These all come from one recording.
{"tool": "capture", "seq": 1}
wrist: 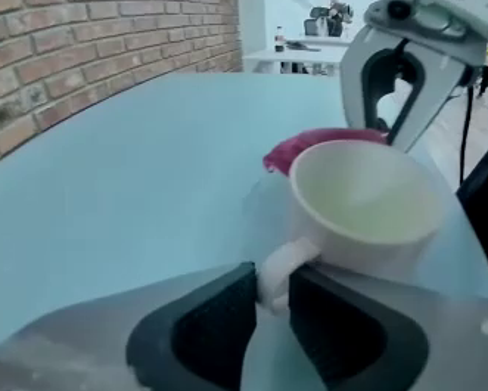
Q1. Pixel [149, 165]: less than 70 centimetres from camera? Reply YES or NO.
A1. YES

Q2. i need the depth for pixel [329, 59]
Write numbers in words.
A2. ninety-two centimetres

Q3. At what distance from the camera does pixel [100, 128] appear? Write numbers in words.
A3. forty-two centimetres

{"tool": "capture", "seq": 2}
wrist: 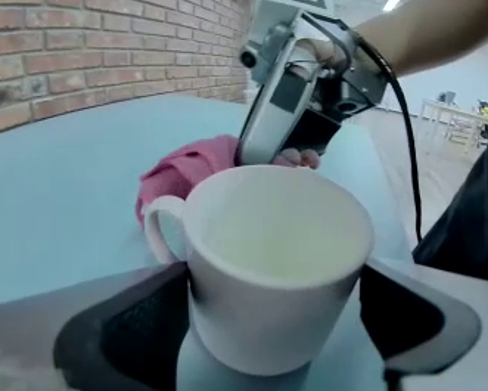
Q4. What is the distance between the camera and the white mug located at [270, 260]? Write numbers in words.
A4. nine centimetres

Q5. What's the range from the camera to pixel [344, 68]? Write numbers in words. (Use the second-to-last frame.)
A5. fifteen centimetres

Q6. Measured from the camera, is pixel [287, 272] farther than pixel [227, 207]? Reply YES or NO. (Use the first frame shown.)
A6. NO

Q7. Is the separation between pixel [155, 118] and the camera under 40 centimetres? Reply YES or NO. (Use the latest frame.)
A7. NO

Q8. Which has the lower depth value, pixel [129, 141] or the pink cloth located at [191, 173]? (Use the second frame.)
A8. the pink cloth located at [191, 173]

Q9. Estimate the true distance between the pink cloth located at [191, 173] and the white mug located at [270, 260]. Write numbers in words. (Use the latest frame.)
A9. eight centimetres

